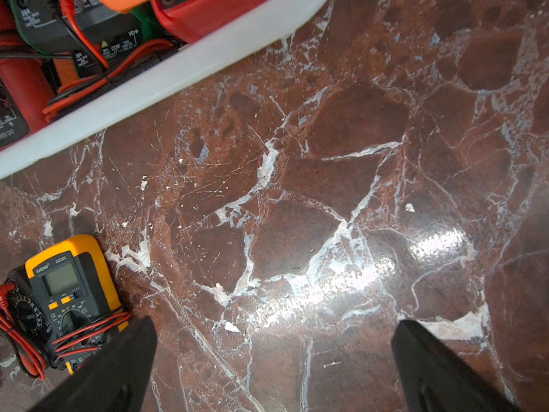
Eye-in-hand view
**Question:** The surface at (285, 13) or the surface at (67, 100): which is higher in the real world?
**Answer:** surface at (285, 13)

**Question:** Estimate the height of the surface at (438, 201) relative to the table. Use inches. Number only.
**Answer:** 0

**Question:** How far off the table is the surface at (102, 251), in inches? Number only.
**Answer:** 0

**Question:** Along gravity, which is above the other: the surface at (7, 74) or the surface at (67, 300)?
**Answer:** surface at (7, 74)

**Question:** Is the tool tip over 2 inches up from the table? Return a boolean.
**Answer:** true

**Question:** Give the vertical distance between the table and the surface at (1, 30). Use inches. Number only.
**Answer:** 3

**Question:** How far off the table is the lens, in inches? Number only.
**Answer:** 8

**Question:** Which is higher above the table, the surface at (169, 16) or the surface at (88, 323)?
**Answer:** surface at (169, 16)

